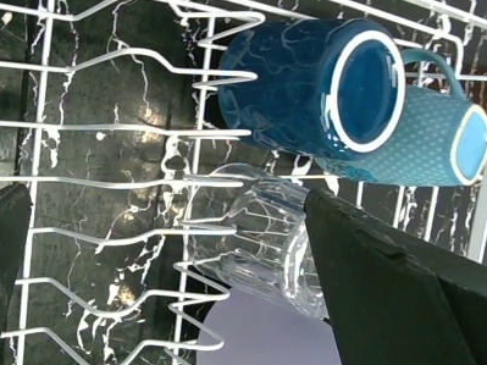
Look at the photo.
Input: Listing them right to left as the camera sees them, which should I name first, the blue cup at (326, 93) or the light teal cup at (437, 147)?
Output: the light teal cup
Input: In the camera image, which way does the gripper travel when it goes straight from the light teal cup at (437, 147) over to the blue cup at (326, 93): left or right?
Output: left
